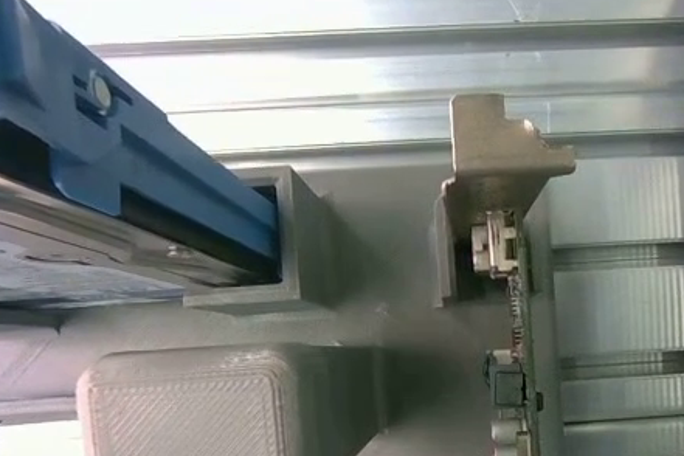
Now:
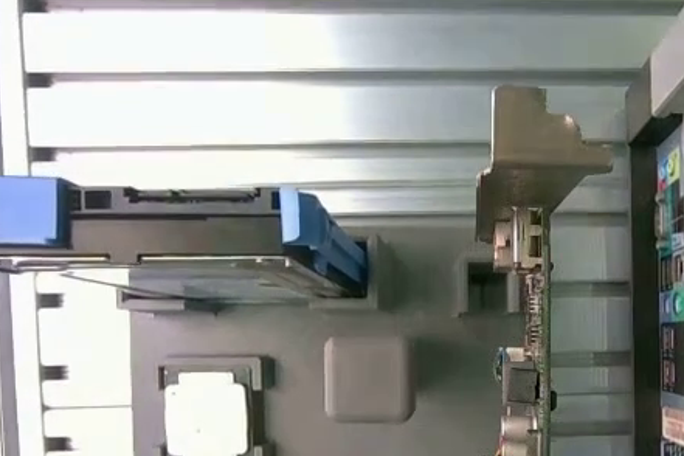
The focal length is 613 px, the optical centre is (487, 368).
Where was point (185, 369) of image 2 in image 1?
[6, 420]
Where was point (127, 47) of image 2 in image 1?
out of view
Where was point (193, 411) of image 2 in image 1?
out of view
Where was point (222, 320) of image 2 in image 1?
[67, 337]
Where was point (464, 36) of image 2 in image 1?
out of view
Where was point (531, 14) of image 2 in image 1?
out of view
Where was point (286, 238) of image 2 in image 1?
out of view
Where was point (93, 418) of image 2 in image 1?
out of view
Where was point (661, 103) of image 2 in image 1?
out of view
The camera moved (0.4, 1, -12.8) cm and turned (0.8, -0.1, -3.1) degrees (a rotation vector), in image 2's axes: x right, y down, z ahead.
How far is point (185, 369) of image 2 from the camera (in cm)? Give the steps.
Match in image 1: (6, 420)
Lens distortion: too large to triangulate
Depth ≈ 32.4 cm
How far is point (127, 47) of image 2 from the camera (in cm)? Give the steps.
Match in image 1: out of view, so can't triangulate
Depth ≈ 33.6 cm
